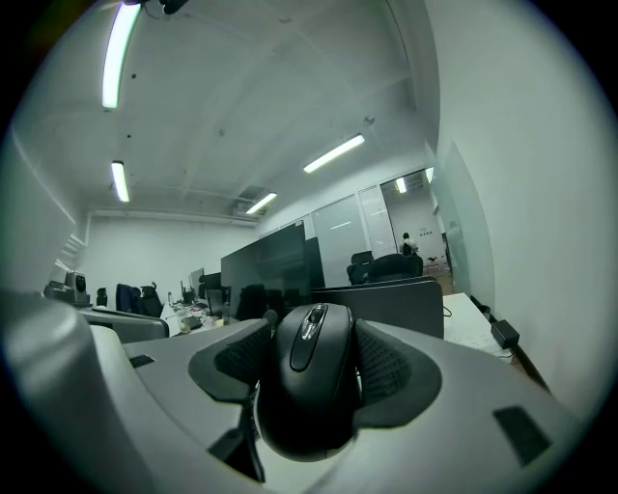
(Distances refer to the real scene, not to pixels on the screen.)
The direct distance between the spot at (279, 164) and the spot at (188, 251) works out to 12.2 feet.
A straight line from the spot at (217, 200) to the spot at (178, 239) would be 6.0 feet long.
The spot at (366, 206) is at a depth of 9.8 feet.
The distance between the lens and the spot at (203, 204) is 13.4 feet.
Of the spot at (421, 162) and the spot at (178, 239), the camera is farther from the spot at (178, 239).
Comparing how far the spot at (217, 200) and the spot at (279, 164) are from the camera, the farther is the spot at (217, 200).
